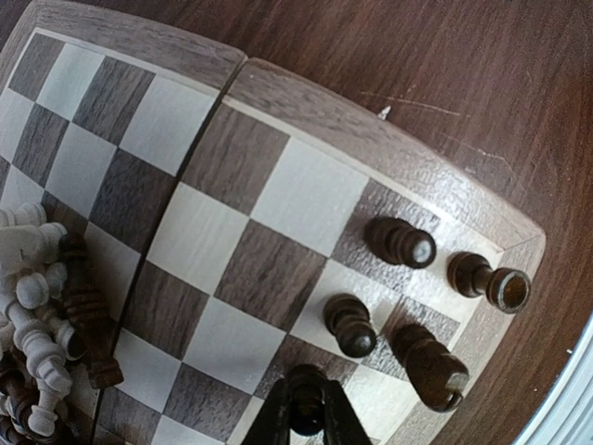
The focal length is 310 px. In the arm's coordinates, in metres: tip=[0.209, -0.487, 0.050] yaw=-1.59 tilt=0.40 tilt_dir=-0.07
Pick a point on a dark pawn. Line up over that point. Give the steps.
Dark pawn: at (346, 315)
Spot straight below the gripper: (308, 393)
Error right in the image ≈ 0.010 m
Error up in the image ≈ 0.028 m
Image right, in the arm's axes = (cos(yaw), sin(yaw)) = (cos(-1.59), sin(-1.59)) = (-0.019, -1.000)
Image up, in the arm's axes = (-sin(yaw), cos(yaw)) = (1.000, -0.019)
Move = error right × image right + error up × image up = 0.010 × (-0.019, -1.000) + 0.028 × (1.000, -0.019) = (0.028, -0.011) m
Goal = tip + move = (0.209, -0.487) + (0.028, -0.011) = (0.237, -0.498) m
Distance to move = √(0.028² + (-0.011)²) = 0.030 m
Lined up before moving (within 0.02 m)? 0.030 ≥ 0.02, so no
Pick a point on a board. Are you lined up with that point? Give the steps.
Board: at (220, 224)
Spot straight below the gripper: (308, 393)
Error right in the image ≈ -0.030 m
Error up in the image ≈ 0.055 m
Image right, in the arm's axes = (cos(yaw), sin(yaw)) = (cos(-1.59), sin(-1.59)) = (-0.019, -1.000)
Image up, in the arm's axes = (-sin(yaw), cos(yaw)) = (1.000, -0.019)
Move = error right × image right + error up × image up = -0.030 × (-0.019, -1.000) + 0.055 × (1.000, -0.019) = (0.056, 0.029) m
Goal = tip + move = (0.209, -0.487) + (0.056, 0.029) = (0.265, -0.458) m
Distance to move = √(0.056² + 0.029²) = 0.063 m
Lined up (within 0.02 m)? 0.063 ≥ 0.02, so no
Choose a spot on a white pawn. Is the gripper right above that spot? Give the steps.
White pawn: at (35, 217)
Spot straight below the gripper: (308, 393)
Error right in the image ≈ -0.110 m
Error up in the image ≈ 0.058 m
Image right, in the arm's axes = (cos(yaw), sin(yaw)) = (cos(-1.59), sin(-1.59)) = (-0.019, -1.000)
Image up, in the arm's axes = (-sin(yaw), cos(yaw)) = (1.000, -0.019)
Move = error right × image right + error up × image up = -0.110 × (-0.019, -1.000) + 0.058 × (1.000, -0.019) = (0.060, 0.109) m
Goal = tip + move = (0.209, -0.487) + (0.060, 0.109) = (0.269, -0.378) m
Distance to move = √(0.060² + 0.109²) = 0.124 m
Lined up (within 0.02 m)? 0.124 ≥ 0.02, so no
